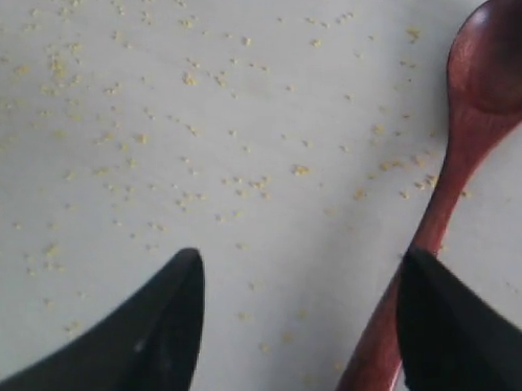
<question>Is 0.05 meters more than the distance from the fingertips to the dark reddish-brown wooden spoon?</question>
<answer>no</answer>
